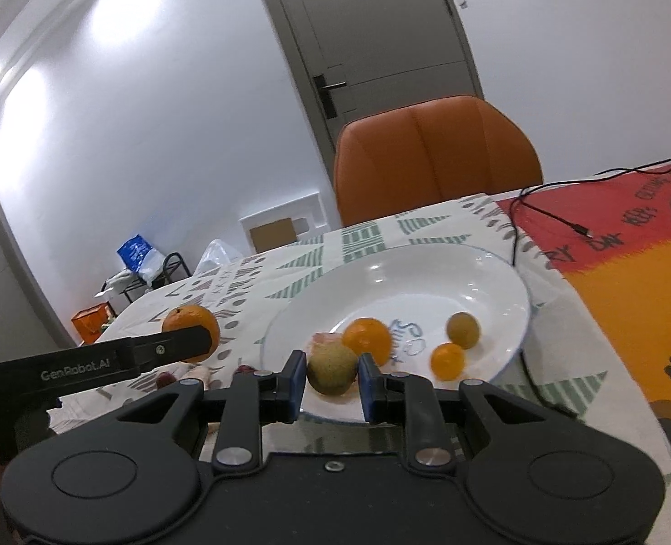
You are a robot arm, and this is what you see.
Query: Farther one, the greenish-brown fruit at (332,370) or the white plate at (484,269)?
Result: white plate
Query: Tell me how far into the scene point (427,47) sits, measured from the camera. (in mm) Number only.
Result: 1342
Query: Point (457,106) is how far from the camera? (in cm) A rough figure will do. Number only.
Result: 69
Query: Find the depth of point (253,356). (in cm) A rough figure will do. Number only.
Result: 31
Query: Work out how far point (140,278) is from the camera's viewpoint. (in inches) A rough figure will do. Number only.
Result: 73
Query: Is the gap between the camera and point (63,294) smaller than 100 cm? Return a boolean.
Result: False
